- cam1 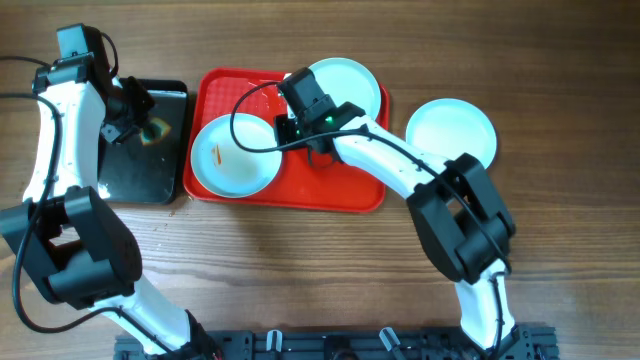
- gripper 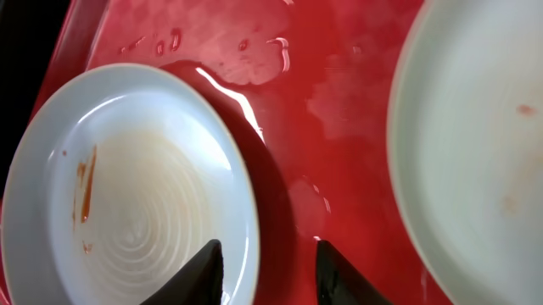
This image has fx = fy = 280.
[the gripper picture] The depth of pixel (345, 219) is 0.130 m.
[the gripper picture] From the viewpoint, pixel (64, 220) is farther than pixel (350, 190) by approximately 0.059 m.
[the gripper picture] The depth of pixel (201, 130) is 0.154 m.
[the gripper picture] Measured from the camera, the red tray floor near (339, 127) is 0.134 m away.
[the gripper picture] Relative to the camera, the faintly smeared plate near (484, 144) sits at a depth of 0.113 m.
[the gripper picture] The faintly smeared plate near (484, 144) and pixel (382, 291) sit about 0.077 m from each other.
